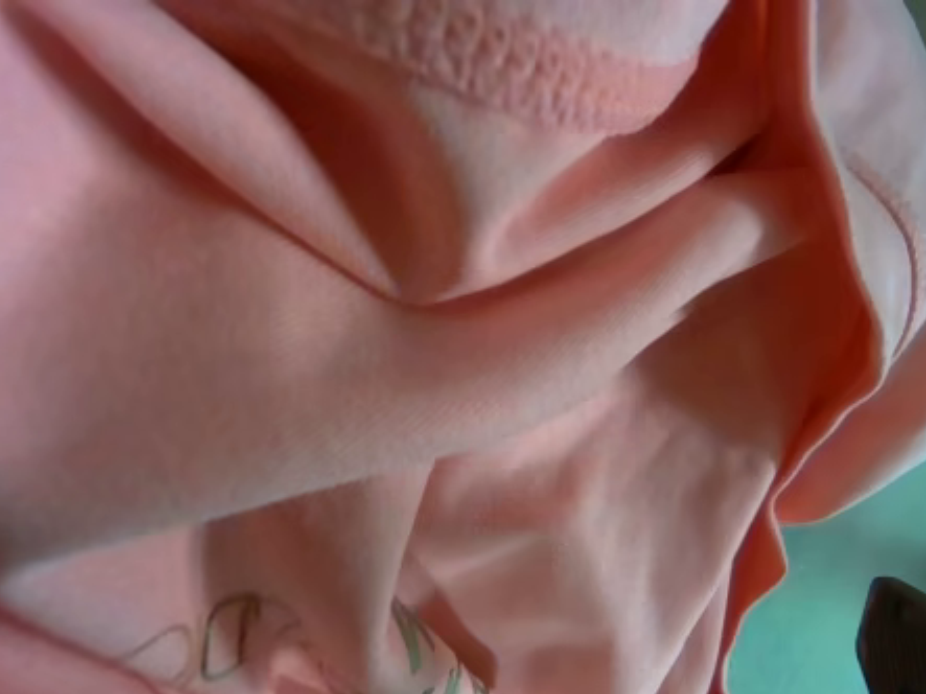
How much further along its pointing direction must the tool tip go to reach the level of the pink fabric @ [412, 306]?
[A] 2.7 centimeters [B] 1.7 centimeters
B
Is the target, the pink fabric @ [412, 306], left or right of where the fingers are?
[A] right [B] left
B
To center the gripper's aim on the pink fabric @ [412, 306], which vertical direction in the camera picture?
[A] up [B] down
A
